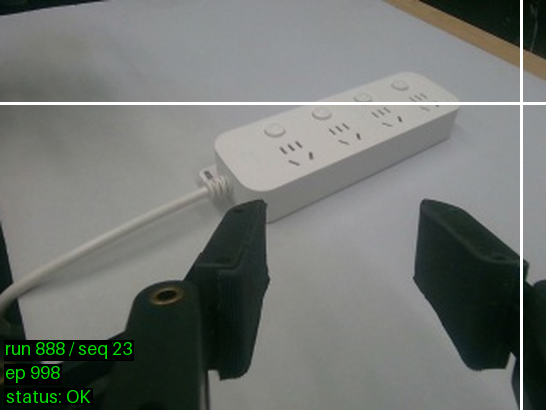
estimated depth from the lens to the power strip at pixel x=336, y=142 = 0.26 metres.
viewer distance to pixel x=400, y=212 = 0.26 metres.
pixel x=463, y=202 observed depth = 0.27 metres.
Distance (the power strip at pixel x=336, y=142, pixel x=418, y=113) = 0.08 metres.
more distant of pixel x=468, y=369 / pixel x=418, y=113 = Pixel x=418, y=113.
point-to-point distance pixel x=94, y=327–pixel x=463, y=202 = 0.26 metres.
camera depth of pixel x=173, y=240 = 0.25 metres.
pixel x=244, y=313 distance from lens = 0.07 metres.
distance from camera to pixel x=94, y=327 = 0.21 metres.
